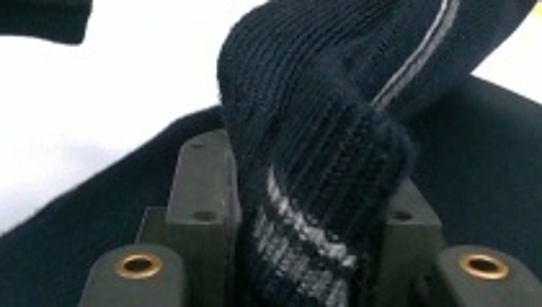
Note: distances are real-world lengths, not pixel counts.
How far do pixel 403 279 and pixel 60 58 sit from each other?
294 mm

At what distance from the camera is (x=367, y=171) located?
0.273 feet

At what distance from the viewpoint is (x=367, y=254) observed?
0.086 m

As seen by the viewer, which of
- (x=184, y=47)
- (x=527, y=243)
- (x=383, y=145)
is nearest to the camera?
(x=383, y=145)

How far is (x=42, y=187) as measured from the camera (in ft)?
0.789

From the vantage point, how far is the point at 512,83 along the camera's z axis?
37.3cm

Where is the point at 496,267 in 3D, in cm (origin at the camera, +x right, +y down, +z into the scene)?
(3.0, 1.5, 7.6)

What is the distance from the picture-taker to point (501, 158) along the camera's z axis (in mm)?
285

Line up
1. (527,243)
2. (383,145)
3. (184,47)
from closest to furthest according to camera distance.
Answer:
(383,145), (527,243), (184,47)

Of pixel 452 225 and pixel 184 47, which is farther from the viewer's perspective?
pixel 184 47

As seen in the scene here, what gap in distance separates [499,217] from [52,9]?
0.202m

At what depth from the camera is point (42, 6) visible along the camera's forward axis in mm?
142

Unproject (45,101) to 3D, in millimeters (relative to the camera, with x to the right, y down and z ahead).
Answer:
(-120, -27, 291)

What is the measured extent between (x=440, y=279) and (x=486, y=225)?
7.46 inches

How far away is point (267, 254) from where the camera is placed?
0.278 ft

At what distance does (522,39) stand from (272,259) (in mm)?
404

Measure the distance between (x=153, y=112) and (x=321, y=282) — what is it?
0.227m

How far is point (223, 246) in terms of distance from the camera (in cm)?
8.1

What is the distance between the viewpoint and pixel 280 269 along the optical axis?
0.084 meters

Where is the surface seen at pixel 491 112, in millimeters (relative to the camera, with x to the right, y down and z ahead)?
(120, -22, 314)

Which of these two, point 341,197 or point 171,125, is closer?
point 341,197

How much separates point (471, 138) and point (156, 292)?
0.845ft

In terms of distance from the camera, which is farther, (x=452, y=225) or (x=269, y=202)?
(x=452, y=225)
